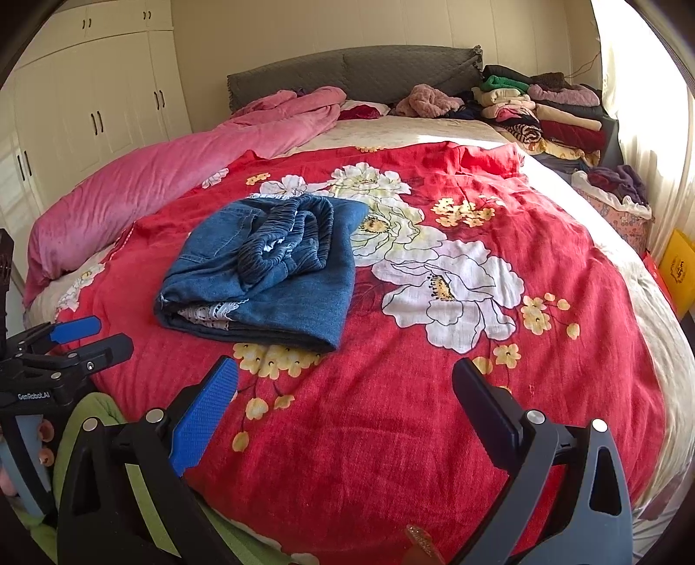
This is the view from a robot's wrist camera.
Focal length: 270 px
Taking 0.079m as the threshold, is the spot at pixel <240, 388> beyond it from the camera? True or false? True.
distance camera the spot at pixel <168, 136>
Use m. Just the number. 1.994
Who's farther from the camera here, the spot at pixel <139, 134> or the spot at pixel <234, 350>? spot at pixel <139, 134>
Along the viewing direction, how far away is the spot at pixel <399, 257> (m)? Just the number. 0.265
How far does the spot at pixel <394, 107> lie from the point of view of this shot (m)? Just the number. 1.636
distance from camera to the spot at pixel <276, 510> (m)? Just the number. 0.124
